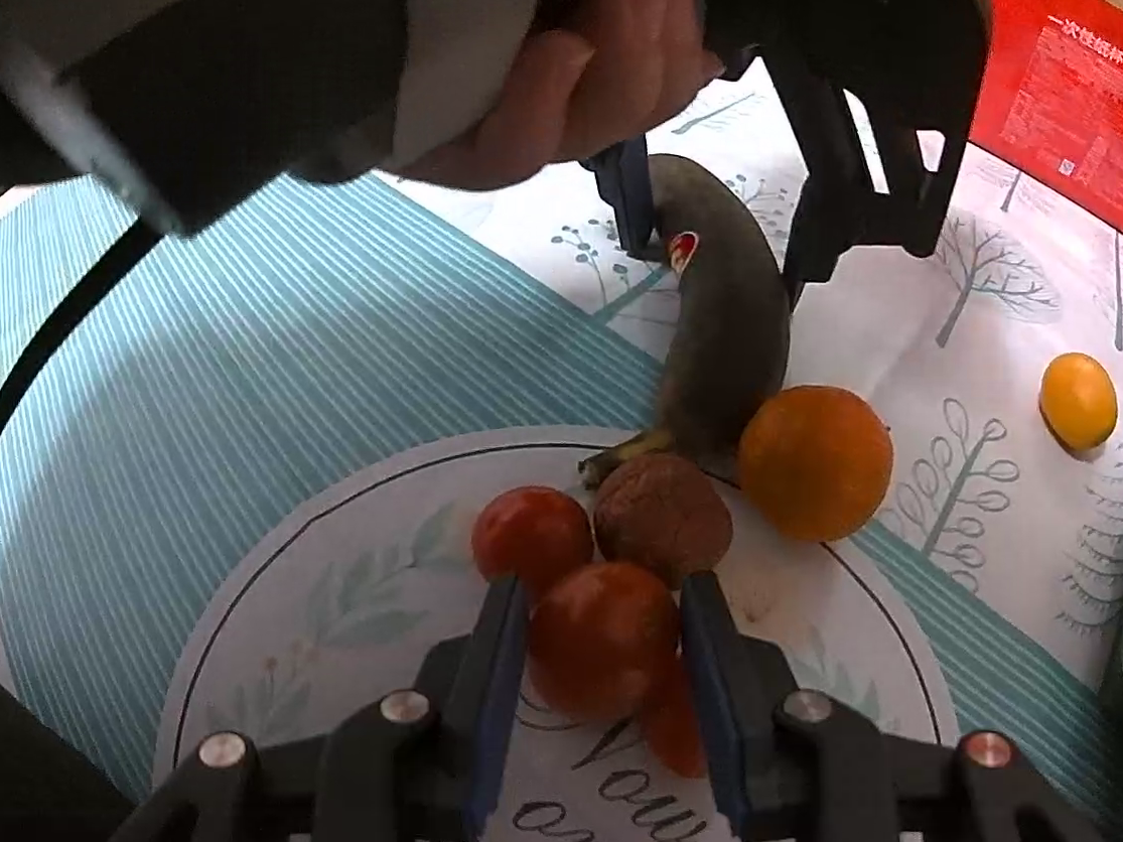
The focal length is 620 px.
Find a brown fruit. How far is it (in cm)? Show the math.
Location: (664, 520)
Endpoints: (600, 487), (728, 546)
Size in pixels = sqrt((728 - 600)^2 + (546 - 487)^2) = 141 px
Actual size: about 3.2 cm
Distance = focal length * actual size / size in pixels = 620 * 3.2 / 141 = 14.1 cm
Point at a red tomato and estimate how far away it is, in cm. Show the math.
Location: (530, 534)
Endpoints: (479, 572), (579, 504)
Size in pixels = sqrt((579 - 479)^2 + (572 - 504)^2) = 121 px
Actual size: about 2.7 cm
Distance = focal length * actual size / size in pixels = 620 * 2.7 / 121 = 13.8 cm
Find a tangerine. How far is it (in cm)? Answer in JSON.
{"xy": [815, 451], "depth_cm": 13.5}
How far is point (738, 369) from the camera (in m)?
0.163
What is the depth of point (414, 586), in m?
0.146
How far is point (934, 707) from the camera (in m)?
0.131
